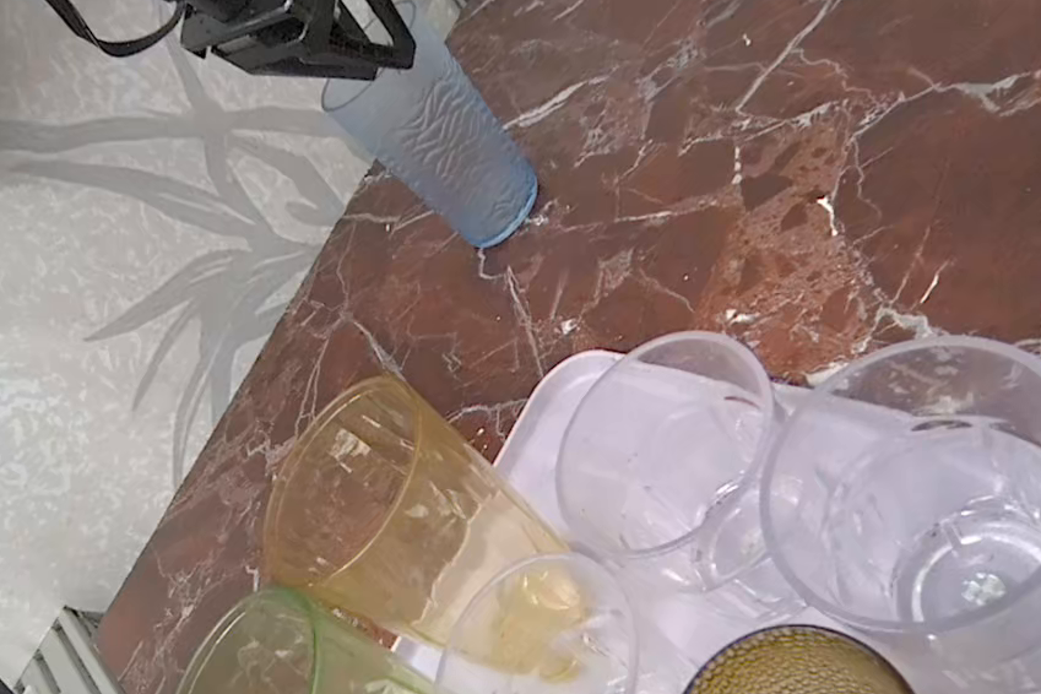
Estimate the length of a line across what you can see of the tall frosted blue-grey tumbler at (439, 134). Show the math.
Actual size ≈ 7.2 cm
Endpoints: (397, 177), (479, 94)
Apparent size = sqrt((479 - 397)^2 + (177 - 94)^2) = 117 px
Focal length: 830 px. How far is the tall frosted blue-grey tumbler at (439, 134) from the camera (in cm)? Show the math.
Depth = focal length * actual size / apparent size = 830 * 7.2 / 117 = 51.1 cm
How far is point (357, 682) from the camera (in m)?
0.28
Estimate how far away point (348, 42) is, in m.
0.42
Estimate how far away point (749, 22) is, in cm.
51.9
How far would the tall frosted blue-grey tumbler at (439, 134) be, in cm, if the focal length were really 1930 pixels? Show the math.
Depth = focal length * actual size / apparent size = 1930 * 7.2 / 117 = 118.8 cm
